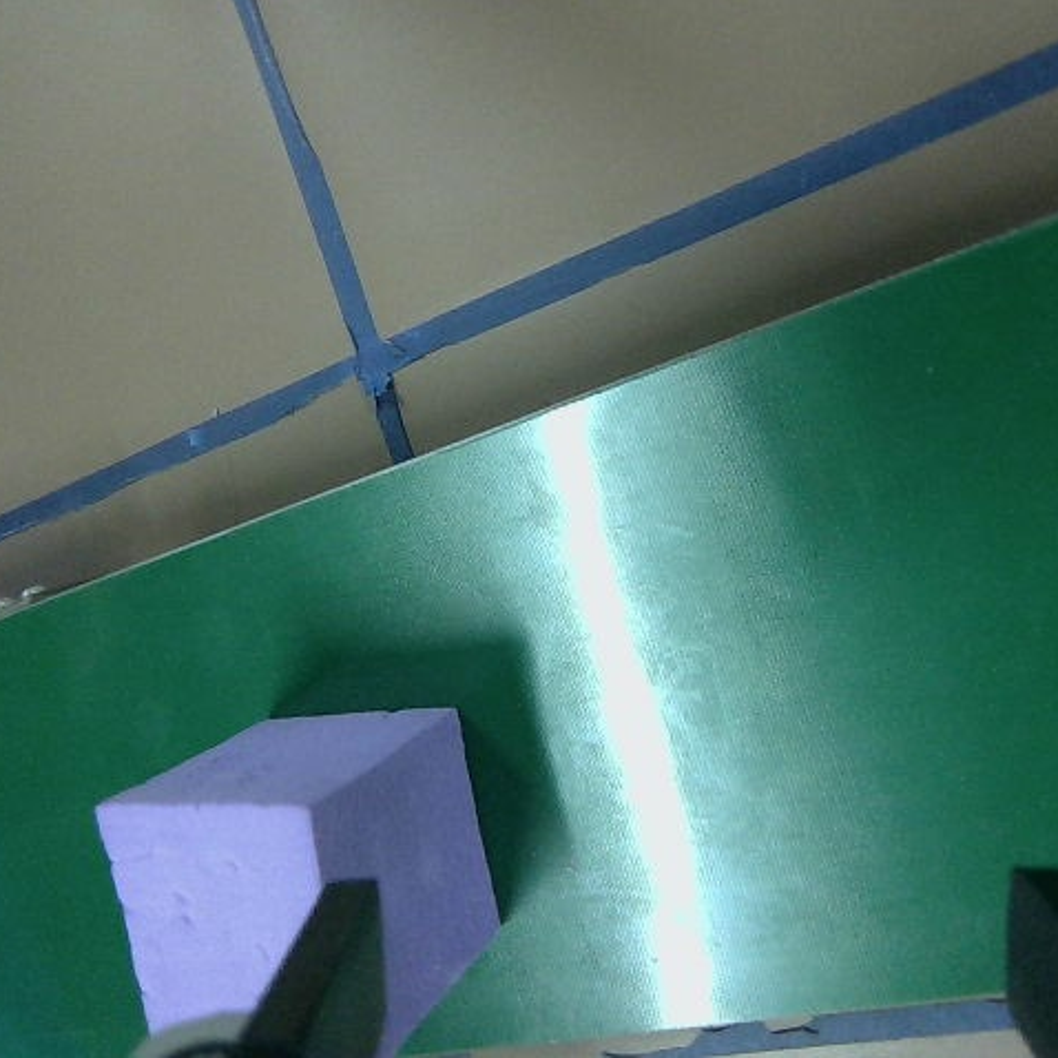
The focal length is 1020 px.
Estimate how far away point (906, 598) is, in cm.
20.7
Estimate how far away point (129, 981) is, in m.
0.30
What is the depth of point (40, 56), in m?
0.35
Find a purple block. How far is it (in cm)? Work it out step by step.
Location: (224, 846)
Opposite edges: (126, 928), (484, 856)
Size in the image = √((484 - 126)² + (928 - 856)²) = 365 px
Physical size ≈ 8.0 cm
Distance = focal length · physical size / size in the image = 1020 · 8.0 / 365 = 22.4 cm
